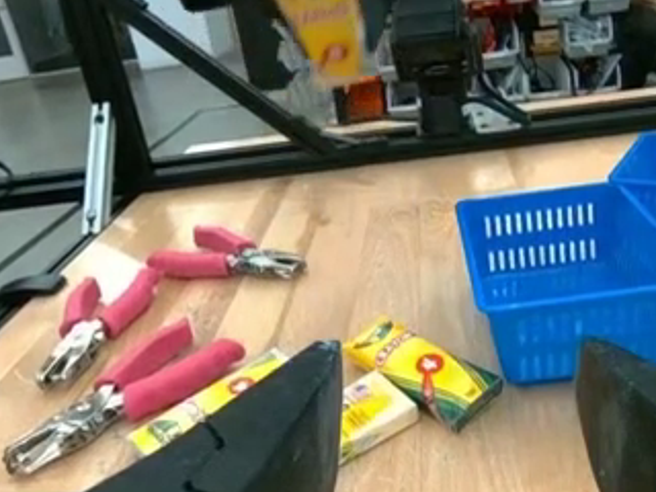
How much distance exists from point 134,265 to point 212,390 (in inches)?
10.50

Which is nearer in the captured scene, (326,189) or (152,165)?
(326,189)

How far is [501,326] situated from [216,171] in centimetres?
54.8

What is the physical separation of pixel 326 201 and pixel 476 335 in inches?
11.85

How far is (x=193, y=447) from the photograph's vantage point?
0.228 ft

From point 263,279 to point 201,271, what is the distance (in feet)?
0.19

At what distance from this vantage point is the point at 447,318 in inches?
16.74

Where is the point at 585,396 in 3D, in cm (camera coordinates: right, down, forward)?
(4.0, 2.3, 9.8)

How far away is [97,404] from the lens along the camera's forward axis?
1.286ft

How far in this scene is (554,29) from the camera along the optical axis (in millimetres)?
2655

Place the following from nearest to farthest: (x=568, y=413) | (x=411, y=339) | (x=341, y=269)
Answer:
(x=568, y=413) < (x=411, y=339) < (x=341, y=269)

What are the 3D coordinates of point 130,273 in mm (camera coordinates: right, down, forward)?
(-171, 25, 601)

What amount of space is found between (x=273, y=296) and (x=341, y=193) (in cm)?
21.4

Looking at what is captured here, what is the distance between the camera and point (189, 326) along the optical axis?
0.46 meters

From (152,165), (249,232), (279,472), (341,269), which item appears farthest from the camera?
(152,165)

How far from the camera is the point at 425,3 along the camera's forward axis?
25.96 inches

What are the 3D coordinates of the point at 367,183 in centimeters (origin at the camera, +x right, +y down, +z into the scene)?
(4.4, -6.6, 70.1)

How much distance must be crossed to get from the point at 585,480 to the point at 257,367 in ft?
0.63

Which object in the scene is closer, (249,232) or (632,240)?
(632,240)

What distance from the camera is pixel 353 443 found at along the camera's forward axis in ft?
1.07

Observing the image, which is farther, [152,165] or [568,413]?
[152,165]

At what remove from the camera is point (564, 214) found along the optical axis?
43.7 centimetres

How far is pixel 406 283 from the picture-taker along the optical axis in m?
0.48
